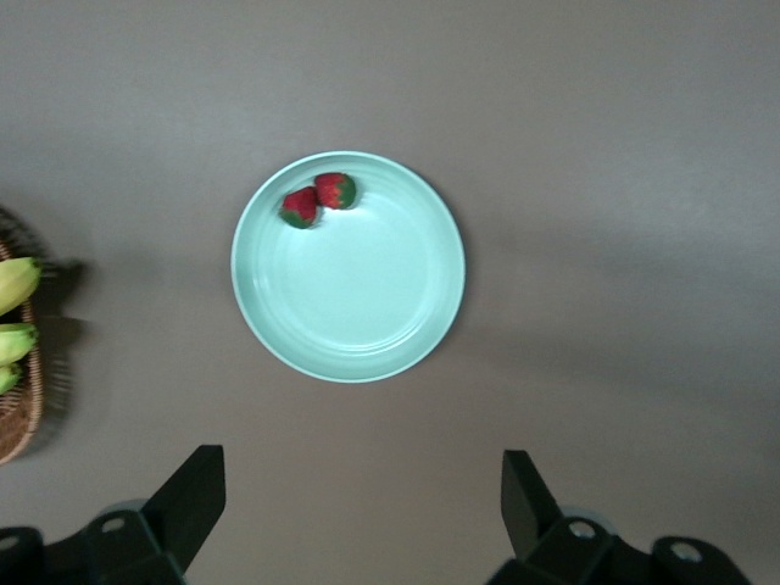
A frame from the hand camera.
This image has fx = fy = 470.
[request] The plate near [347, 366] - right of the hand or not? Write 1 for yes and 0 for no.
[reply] 0
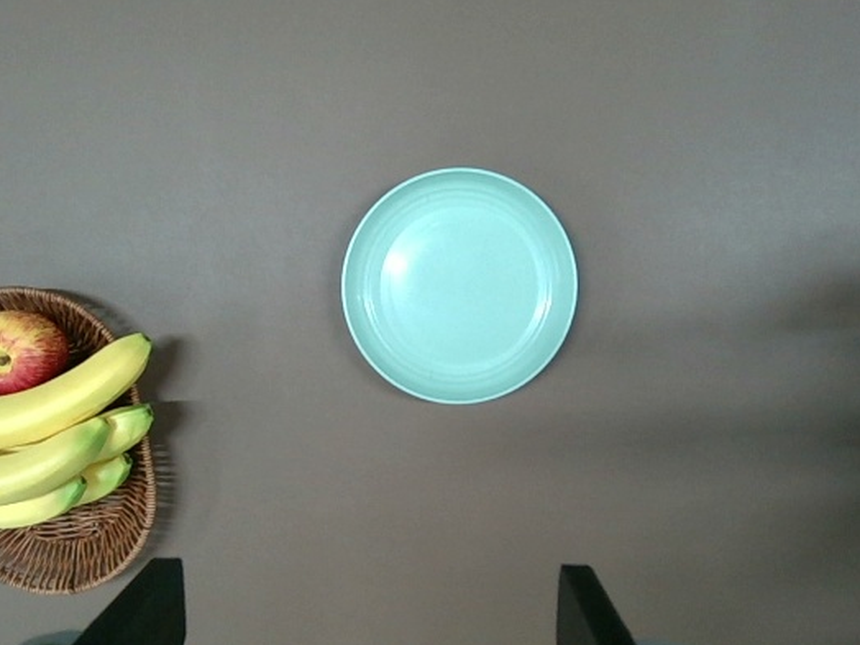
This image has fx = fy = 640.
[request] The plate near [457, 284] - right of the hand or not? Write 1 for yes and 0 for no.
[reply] 1
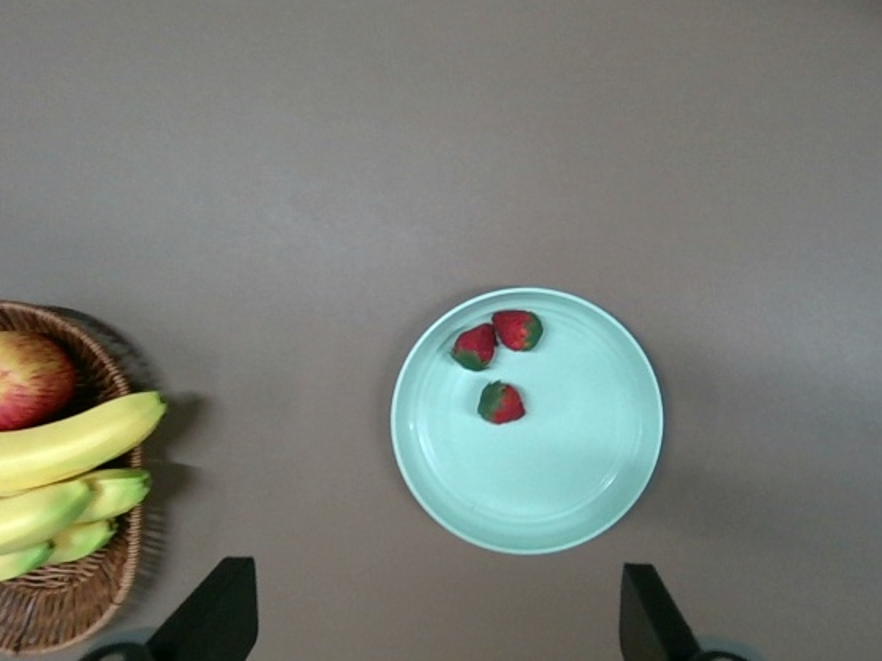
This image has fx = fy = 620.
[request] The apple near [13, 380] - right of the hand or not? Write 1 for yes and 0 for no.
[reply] 0
